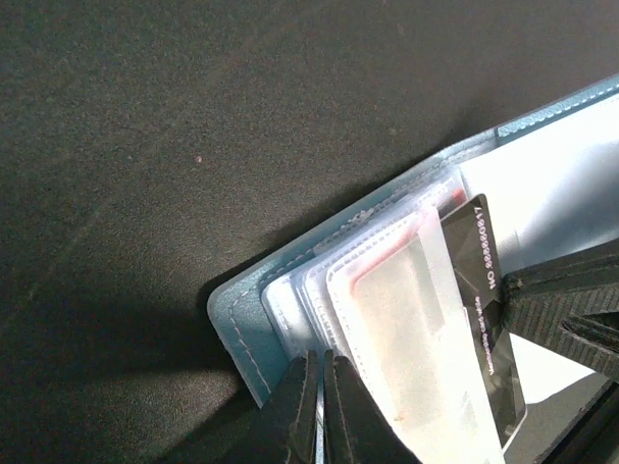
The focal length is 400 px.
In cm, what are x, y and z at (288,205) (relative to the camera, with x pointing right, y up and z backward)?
(-0.5, 0.6, -9.8)

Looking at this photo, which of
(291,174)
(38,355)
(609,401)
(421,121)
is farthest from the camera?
(609,401)

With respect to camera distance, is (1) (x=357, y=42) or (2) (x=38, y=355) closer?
(2) (x=38, y=355)

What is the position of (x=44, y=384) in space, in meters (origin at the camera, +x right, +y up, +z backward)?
(-0.048, -0.028, -0.072)

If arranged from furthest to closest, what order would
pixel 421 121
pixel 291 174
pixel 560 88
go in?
pixel 560 88, pixel 421 121, pixel 291 174

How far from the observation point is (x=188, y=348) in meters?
0.086

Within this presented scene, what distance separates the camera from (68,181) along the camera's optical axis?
74 millimetres

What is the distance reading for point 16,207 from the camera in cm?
7.0

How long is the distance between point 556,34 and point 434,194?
4.45 inches

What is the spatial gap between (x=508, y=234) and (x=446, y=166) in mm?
29

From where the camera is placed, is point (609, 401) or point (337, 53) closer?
point (337, 53)

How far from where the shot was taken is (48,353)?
0.238 feet

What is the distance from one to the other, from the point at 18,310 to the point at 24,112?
0.113 ft

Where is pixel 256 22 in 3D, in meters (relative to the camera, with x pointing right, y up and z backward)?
(-0.012, 0.048, -0.092)

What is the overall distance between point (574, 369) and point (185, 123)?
15.2cm

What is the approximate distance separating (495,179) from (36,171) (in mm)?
114

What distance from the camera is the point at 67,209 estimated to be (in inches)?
2.90

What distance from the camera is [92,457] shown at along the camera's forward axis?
0.077 m

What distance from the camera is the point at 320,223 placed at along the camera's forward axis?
0.102m

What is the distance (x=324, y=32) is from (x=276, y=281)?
0.064m

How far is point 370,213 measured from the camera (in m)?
0.108

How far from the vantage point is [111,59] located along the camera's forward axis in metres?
0.077

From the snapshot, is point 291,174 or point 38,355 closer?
point 38,355
